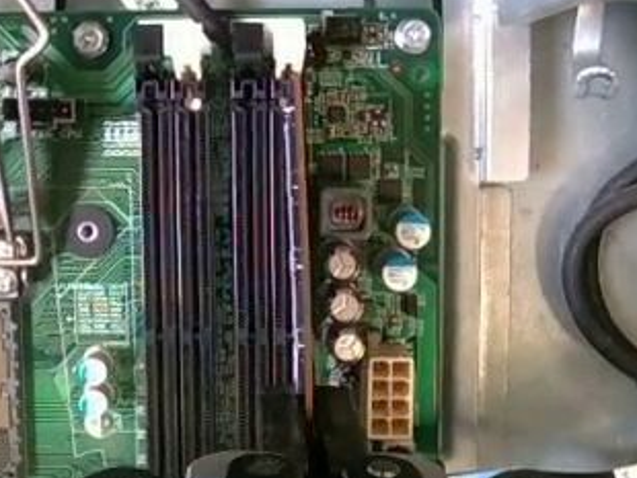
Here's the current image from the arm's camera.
Find the distance between the white power connector at pixel column 383, row 396 and the spot at pixel column 545, row 68.
87 mm
Find the distance between the spot at pixel column 194, row 401 and the spot at pixel column 198, row 319.
19 mm
Find the distance between the spot at pixel column 89, row 253 and the spot at pixel column 609, row 277.
127 mm
Find the distance between the spot at pixel column 319, row 13 and the spot at pixel column 276, row 93.
25 mm
